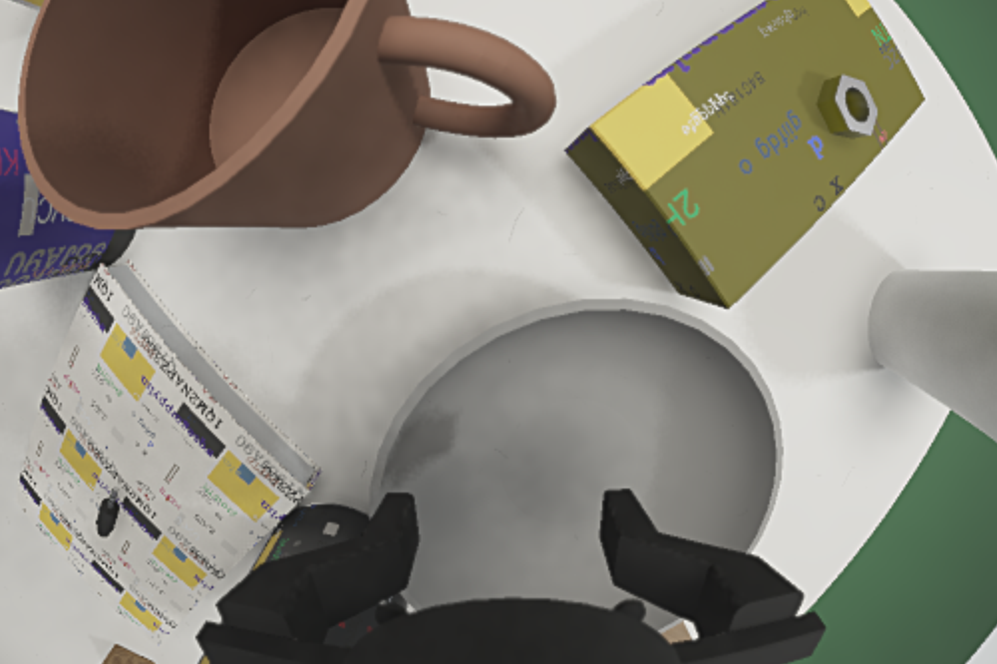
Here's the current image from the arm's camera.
**Question:** Depth estimate for point [792, 114], please. Tell me briefly.
**Answer:** Close to 0.111m.

**Question:** Would you say the bowl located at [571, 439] is left or right of the gripper? Tell me briefly.
**Answer:** Hmm, right.

**Question:** Lateral shift needed to align the end effector with the box located at [748, 136]? Tell me briefly.
**Answer:** Probably 0.072m right.

**Question:** Across and up/down, how far is the cup located at [980, 343] from where the TCP is pointing? Tell me briefly.
**Answer:** Roughly 0.172m right and 0.049m up.

